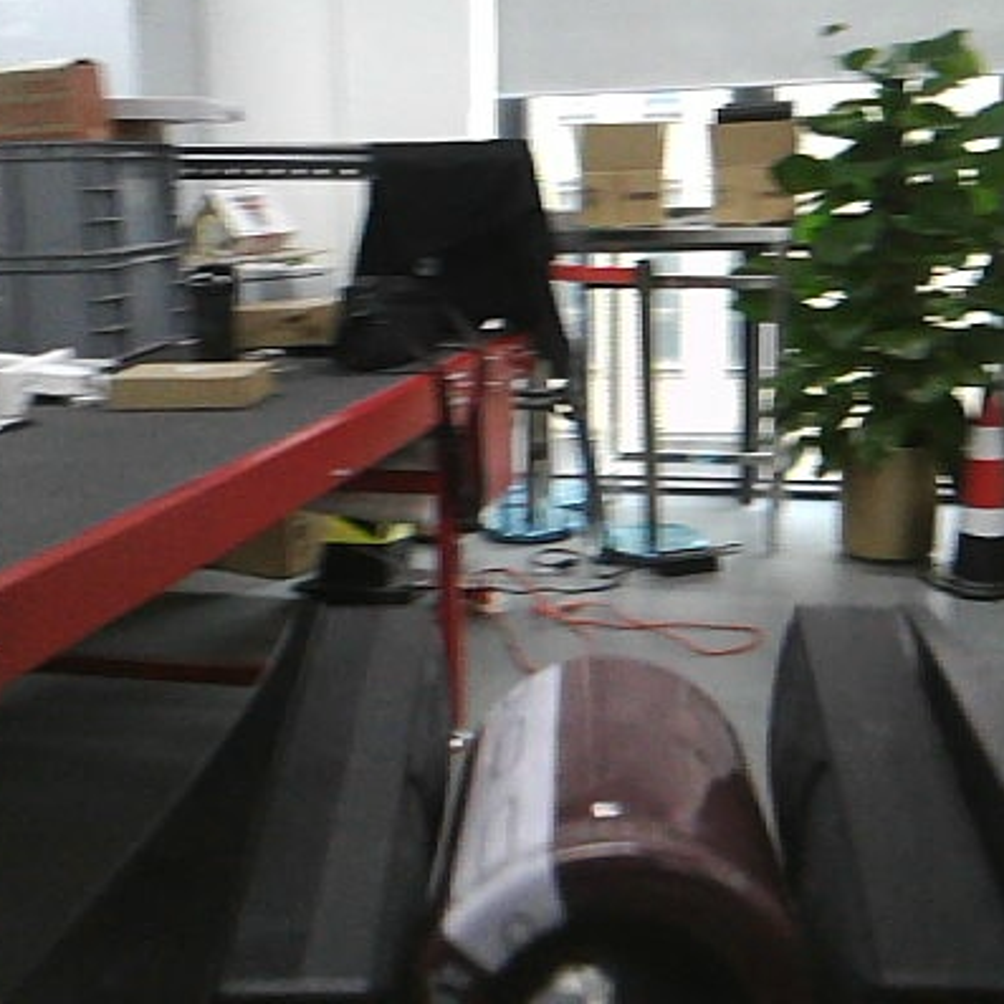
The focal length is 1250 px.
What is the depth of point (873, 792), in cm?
8.6
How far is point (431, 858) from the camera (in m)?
0.09
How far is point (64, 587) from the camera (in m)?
1.09
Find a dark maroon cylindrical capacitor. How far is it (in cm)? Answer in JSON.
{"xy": [623, 828], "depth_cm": 8.5}
